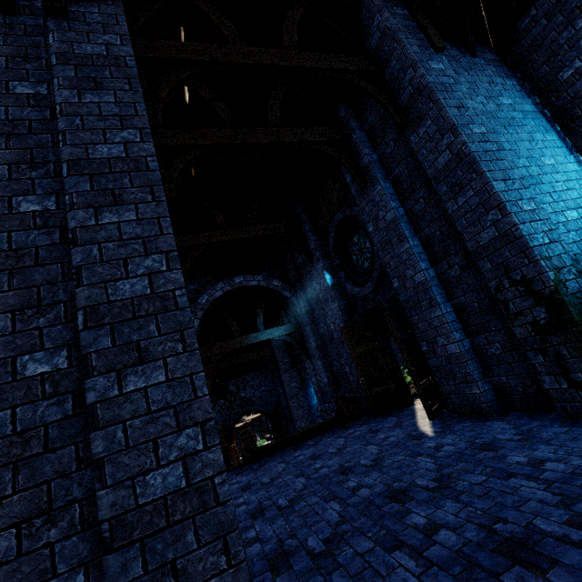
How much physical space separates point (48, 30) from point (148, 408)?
14.1 feet

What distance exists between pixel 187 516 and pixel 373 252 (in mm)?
6942

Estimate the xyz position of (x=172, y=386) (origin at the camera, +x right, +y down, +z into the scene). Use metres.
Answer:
(-0.92, 0.74, 2.26)

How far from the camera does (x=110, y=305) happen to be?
2.36 metres

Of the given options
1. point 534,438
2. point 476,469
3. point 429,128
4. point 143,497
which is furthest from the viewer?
point 429,128

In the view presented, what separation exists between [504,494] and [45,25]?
24.2 ft

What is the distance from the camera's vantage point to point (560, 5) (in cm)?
557

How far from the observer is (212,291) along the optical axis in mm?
11750

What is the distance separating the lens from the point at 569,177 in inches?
213

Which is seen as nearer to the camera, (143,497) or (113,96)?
(143,497)

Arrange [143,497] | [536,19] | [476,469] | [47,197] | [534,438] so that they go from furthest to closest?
[536,19], [534,438], [476,469], [47,197], [143,497]

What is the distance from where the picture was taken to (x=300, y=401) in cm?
1705

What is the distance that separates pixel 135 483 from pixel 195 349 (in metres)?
0.97

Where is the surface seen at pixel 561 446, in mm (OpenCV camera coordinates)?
(3107, 1781, 3342)

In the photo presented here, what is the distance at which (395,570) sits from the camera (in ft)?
7.57

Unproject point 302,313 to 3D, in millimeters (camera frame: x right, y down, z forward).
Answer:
(486, 952, 12430)

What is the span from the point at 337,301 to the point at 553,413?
5.85 meters

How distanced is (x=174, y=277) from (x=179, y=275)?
48mm

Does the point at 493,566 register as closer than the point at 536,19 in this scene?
Yes

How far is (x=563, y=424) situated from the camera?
152 inches

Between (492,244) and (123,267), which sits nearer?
(123,267)

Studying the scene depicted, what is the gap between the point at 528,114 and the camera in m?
5.91

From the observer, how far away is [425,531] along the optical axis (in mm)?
2654
